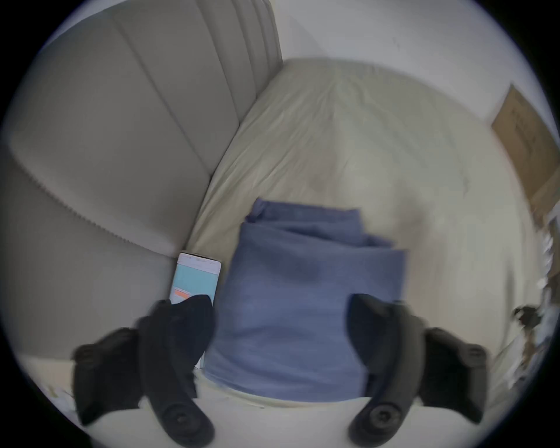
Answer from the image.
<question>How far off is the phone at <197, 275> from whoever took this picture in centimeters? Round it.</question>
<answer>20</answer>
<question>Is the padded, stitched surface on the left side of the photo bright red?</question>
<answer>No, it is grey.</answer>
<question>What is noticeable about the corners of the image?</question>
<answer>They are darkened by a black circular border.</answer>
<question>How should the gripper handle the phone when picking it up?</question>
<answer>Grip it gently by its edges, avoiding pressure on the screen.</answer>
